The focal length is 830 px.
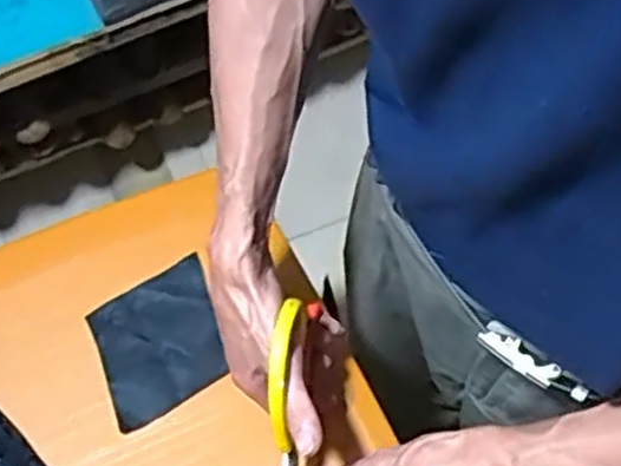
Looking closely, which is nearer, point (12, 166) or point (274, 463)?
point (274, 463)

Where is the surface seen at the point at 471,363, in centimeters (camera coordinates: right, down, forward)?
(12.1, 9.9, 62.5)

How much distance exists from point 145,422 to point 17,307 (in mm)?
163

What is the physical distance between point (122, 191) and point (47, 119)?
1.591 feet

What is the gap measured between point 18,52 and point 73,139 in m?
0.398

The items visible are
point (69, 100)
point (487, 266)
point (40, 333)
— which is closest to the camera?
point (487, 266)

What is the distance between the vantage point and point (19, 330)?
2.312ft

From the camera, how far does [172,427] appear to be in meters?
0.651

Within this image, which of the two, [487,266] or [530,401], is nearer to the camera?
[487,266]

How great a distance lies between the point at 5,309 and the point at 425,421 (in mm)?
580

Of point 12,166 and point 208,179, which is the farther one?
point 12,166

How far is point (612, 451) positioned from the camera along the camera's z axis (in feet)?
1.470

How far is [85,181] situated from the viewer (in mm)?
1617

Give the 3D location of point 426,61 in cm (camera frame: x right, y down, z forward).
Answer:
(5.3, -7.9, 39.0)

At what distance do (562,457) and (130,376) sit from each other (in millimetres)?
358

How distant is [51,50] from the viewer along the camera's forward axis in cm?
99.8

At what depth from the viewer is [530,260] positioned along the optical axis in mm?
402

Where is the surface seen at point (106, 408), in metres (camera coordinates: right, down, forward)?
(-0.168, 0.145, 0.667)

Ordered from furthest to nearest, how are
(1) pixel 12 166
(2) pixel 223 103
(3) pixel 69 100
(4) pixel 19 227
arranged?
1. (4) pixel 19 227
2. (1) pixel 12 166
3. (3) pixel 69 100
4. (2) pixel 223 103

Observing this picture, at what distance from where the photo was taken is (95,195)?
64.06 inches

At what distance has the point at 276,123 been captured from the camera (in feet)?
1.719

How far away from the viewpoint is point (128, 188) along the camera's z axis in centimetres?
164.4

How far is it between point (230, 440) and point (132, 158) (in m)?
1.063
